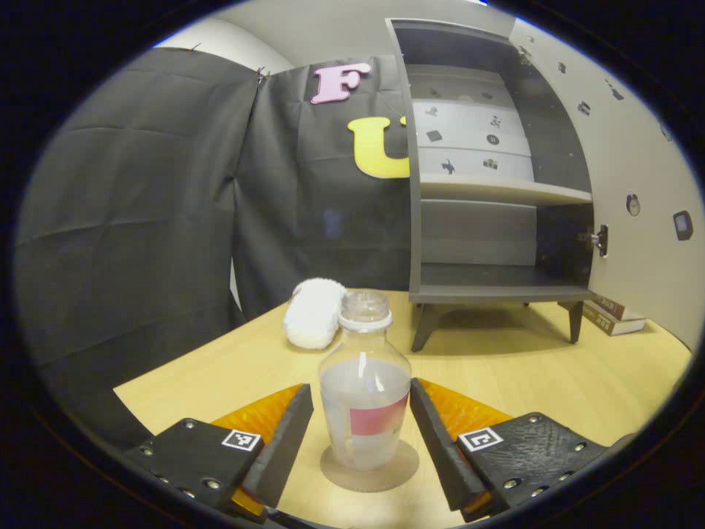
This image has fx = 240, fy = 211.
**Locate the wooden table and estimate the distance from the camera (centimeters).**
(523, 375), 29.3 centimetres

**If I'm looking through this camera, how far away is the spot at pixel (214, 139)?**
80.2 centimetres.

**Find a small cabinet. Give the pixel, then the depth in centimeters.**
(490, 183), 31.9 centimetres

